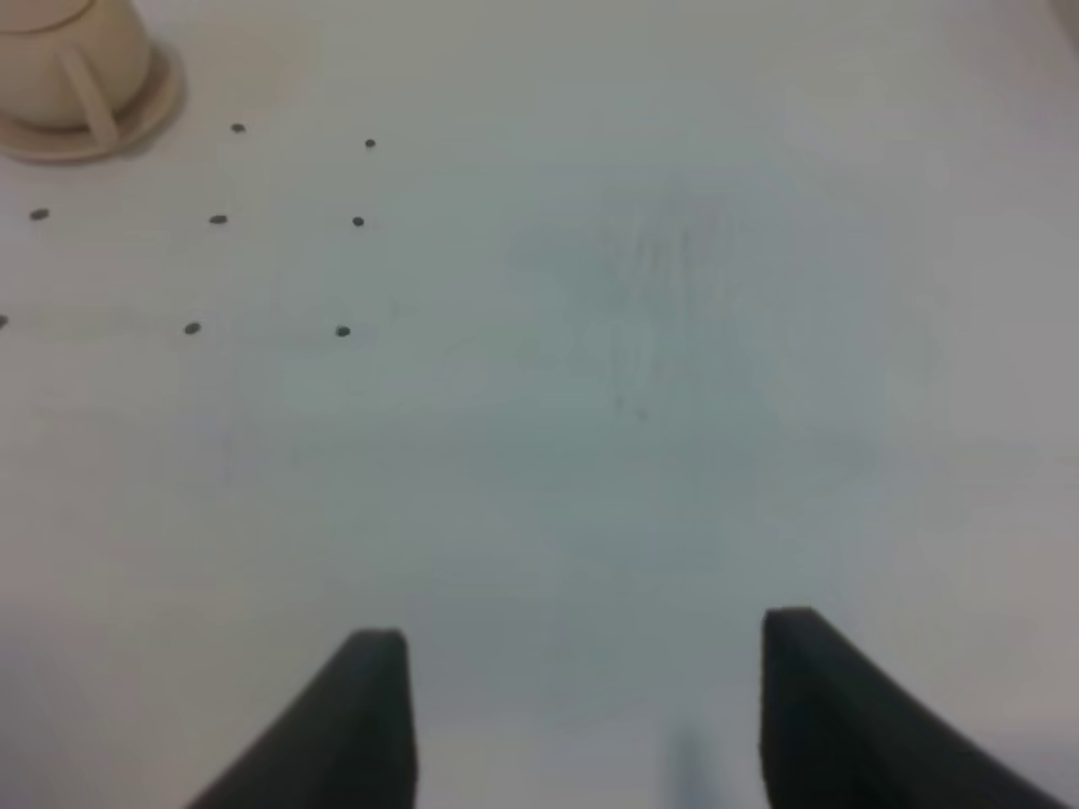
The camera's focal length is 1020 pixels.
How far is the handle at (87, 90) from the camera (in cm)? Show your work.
Physical size ≈ 5.5 cm
Edges: (68, 47), (113, 147)
Size in pixels = √((113 - 68)² + (147 - 47)²) = 110 px
Distance = focal length × physical size / size in pixels = 1020 × 5.5 / 110 = 51.0 cm
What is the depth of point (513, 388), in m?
0.457
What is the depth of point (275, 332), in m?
0.472
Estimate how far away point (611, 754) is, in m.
0.367
